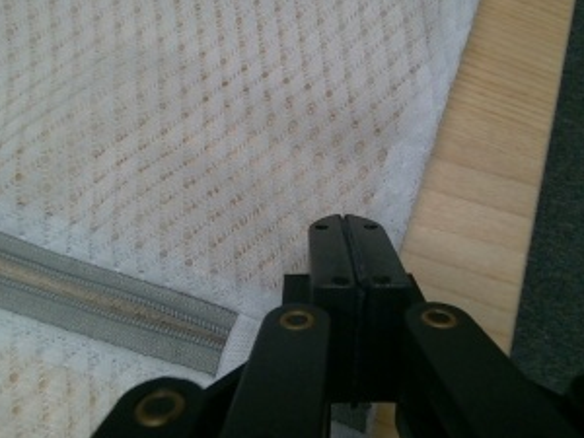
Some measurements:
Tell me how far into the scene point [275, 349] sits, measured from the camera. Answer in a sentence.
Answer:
Point [275, 349] is at a depth of 63 millimeters.
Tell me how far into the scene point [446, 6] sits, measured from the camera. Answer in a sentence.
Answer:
Point [446, 6] is at a depth of 154 millimeters.
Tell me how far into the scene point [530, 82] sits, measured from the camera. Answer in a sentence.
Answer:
Point [530, 82] is at a depth of 151 millimeters.
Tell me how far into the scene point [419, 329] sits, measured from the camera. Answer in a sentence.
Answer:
Point [419, 329] is at a depth of 67 millimeters.
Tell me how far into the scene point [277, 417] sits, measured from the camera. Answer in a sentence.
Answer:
Point [277, 417] is at a depth of 50 millimeters.
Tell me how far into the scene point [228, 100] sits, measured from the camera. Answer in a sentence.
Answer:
Point [228, 100] is at a depth of 144 millimeters.
